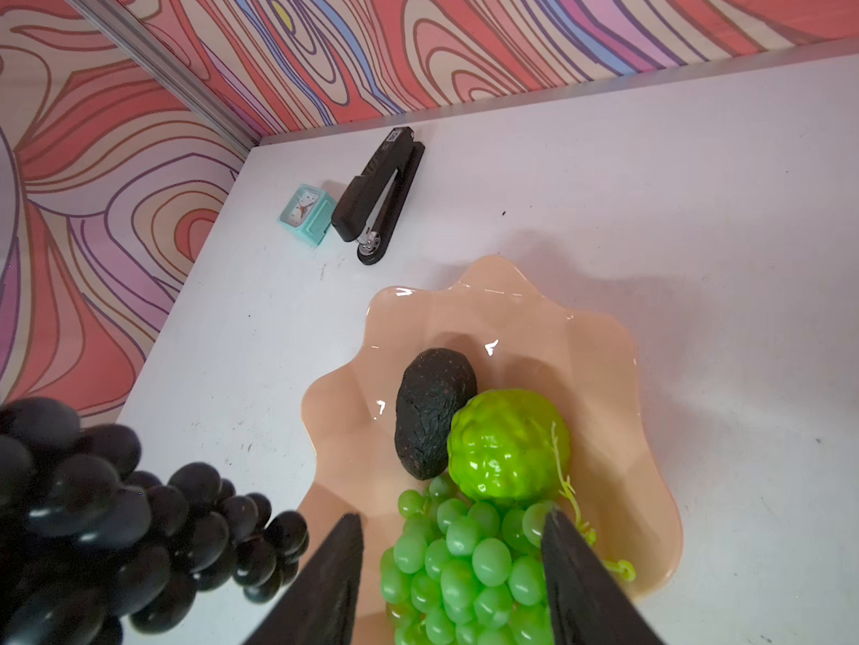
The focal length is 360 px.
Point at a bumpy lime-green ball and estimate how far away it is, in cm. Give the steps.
Location: (499, 443)
Edges: (448, 447), (568, 447)
Span in the image = 568 - 448 = 120 px
Physical span ~ 7.0 cm
Distance from the camera = focal length * physical span / span in the image = 360 * 7.0 / 120 = 21.0 cm
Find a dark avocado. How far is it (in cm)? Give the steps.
Location: (437, 387)
Edges: (405, 468), (453, 351)
Span in the image = sqrt((453 - 405)**2 + (468 - 351)**2) = 126 px
Physical span ~ 8.4 cm
Distance from the camera = focal length * physical span / span in the image = 360 * 8.4 / 126 = 24.0 cm
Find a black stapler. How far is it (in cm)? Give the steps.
Location: (365, 215)
Edges: (356, 239), (399, 127)
Span in the image = sqrt((399 - 356)**2 + (239 - 127)**2) = 120 px
Physical span ~ 13.7 cm
Distance from the camera = focal length * physical span / span in the image = 360 * 13.7 / 120 = 41.1 cm
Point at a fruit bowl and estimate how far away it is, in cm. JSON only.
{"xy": [532, 344], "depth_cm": 26.0}
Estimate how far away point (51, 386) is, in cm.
52.1
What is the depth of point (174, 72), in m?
0.577
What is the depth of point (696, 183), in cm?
28.0
